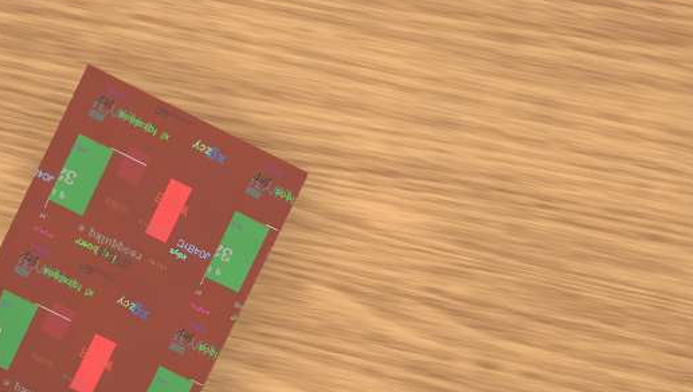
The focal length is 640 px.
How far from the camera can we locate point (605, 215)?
0.405 meters

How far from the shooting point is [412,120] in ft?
1.303

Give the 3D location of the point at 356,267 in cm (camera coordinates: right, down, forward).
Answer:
(0.6, 4.4, 39.0)

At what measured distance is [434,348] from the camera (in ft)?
1.287

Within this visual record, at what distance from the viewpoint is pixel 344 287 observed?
38.9cm

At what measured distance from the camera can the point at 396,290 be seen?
0.392 m

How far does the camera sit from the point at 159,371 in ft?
1.137

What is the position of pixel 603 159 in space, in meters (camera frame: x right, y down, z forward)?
(0.155, -0.021, 0.406)

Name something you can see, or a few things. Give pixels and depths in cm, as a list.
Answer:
- book (121, 277): 34.7 cm

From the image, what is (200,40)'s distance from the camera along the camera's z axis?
0.388 metres

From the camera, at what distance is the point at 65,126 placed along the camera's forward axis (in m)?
0.348
